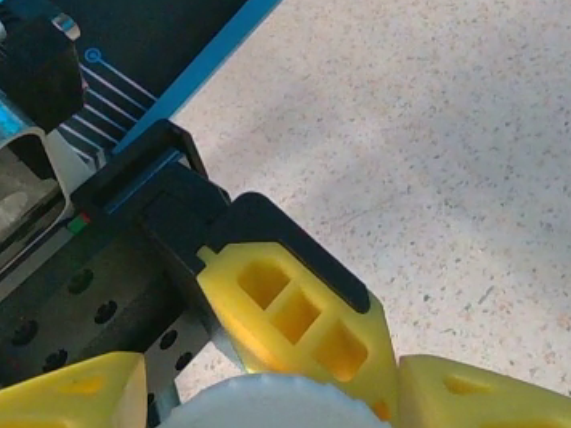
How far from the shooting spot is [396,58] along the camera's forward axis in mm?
486

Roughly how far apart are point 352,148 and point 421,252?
0.373 feet

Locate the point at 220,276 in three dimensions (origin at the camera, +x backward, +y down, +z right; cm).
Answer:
(-11.9, 1.1, -1.2)

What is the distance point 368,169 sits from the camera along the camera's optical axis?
0.454 metres

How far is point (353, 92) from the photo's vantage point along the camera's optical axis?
1.646ft

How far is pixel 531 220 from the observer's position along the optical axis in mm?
355

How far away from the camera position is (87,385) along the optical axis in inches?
3.20

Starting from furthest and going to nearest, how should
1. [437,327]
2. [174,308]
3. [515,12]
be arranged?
[515,12] > [437,327] > [174,308]

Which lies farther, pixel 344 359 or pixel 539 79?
pixel 539 79

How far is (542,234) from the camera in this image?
34.7 centimetres

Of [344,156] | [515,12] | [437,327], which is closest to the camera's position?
[437,327]

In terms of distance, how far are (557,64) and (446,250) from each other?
0.136 m

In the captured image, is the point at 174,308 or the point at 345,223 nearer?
the point at 174,308

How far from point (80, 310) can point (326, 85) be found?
0.418 metres

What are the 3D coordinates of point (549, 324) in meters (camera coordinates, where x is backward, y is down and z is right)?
(-0.325, 0.055, 0.132)

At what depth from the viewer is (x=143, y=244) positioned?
0.141 meters

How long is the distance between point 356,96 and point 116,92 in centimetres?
34.6

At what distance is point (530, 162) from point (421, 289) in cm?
9.8

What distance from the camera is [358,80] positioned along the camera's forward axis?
0.505 metres

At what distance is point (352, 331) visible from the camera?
0.106 metres

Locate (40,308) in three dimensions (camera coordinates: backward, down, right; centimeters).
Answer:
(-13.1, 2.0, -5.1)

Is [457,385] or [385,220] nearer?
[457,385]

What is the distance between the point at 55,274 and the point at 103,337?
0.021m
